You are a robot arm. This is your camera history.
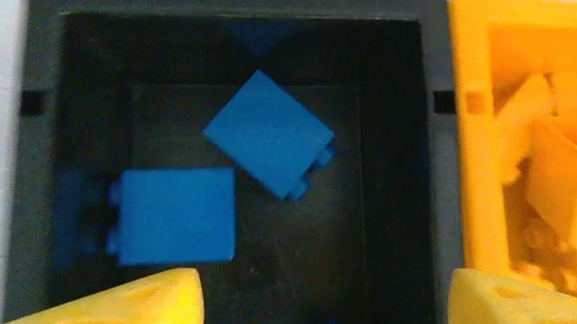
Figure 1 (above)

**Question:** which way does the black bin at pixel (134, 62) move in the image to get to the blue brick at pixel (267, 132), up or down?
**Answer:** down

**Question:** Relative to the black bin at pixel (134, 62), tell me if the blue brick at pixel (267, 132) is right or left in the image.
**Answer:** right

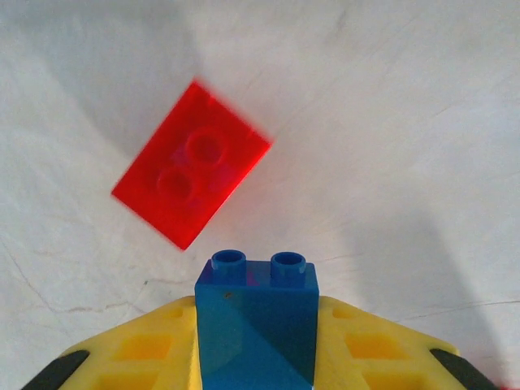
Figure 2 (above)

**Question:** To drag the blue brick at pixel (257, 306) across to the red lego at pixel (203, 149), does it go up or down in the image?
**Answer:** up

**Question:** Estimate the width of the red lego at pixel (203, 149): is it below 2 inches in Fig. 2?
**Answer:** yes

